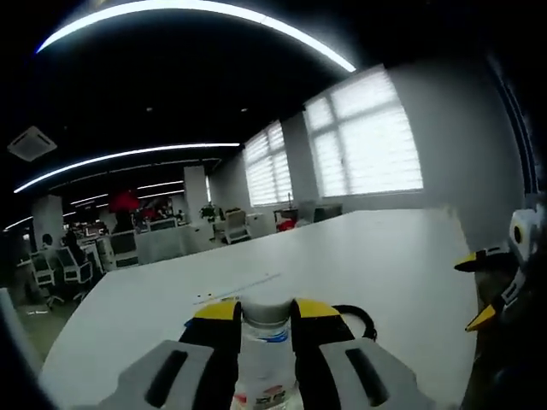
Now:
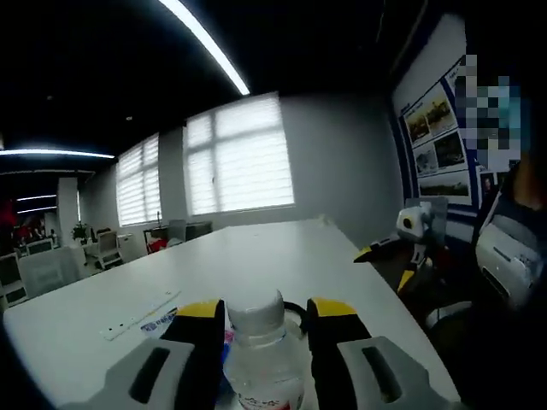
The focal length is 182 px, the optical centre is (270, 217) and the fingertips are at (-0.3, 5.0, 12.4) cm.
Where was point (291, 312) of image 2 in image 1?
[350, 316]
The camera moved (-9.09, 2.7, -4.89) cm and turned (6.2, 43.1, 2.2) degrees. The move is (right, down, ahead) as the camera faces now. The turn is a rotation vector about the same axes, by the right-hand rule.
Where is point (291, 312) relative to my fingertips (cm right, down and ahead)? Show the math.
Same point in image 1: (350, 316)
Lens distortion: too large to triangulate
Depth by eye ≈ 34.3 cm
Right of the camera ≈ 4.6 cm
Down from the camera ≈ 20.0 cm
From the fingertips = (right, down, depth) - fingertips = (4.6, 20.0, 34.3) - (-0.3, 5.0, 12.4) = (4.9, 15.0, 21.9) cm
If I closed now, would that point be between the fingertips? no
